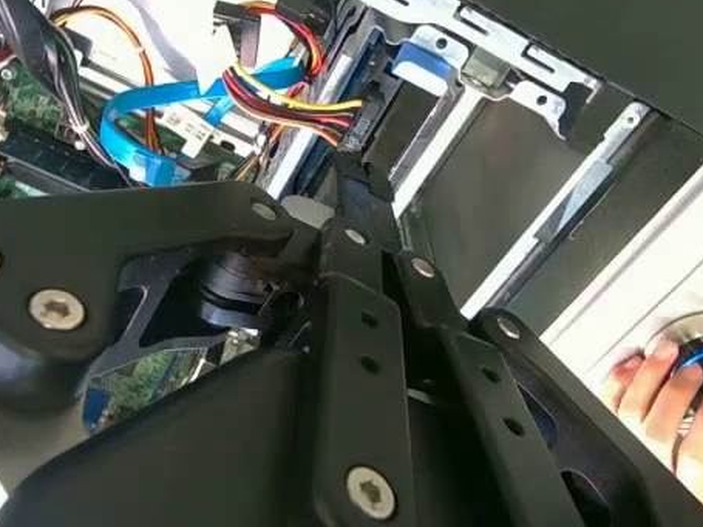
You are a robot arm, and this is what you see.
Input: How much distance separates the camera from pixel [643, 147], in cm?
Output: approximately 18.0 cm
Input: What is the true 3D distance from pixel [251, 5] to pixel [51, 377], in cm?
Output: approximately 16.7 cm
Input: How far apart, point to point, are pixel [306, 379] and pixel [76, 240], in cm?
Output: approximately 3.6 cm
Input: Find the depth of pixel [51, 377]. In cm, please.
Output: approximately 6.5 cm
